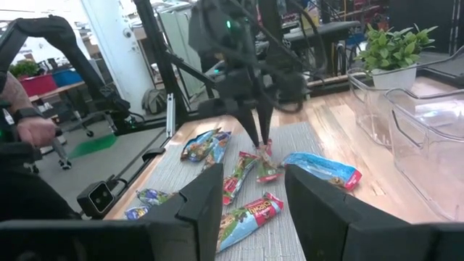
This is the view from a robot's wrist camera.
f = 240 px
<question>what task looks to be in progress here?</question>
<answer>Picking up wrapped snack bars</answer>
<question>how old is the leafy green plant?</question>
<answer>Can't tell from a photo</answer>
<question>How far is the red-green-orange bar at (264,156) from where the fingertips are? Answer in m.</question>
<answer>0.316</answer>
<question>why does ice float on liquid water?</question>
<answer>Ice is less dense than liquid water because its molecules freeze into a more open structure.</answer>
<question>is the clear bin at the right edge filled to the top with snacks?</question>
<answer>No, it looks empty.</answer>
